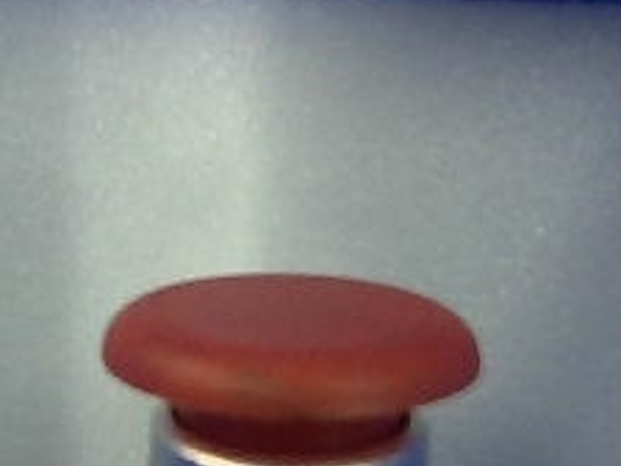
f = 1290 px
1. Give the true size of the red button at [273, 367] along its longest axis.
39 millimeters.
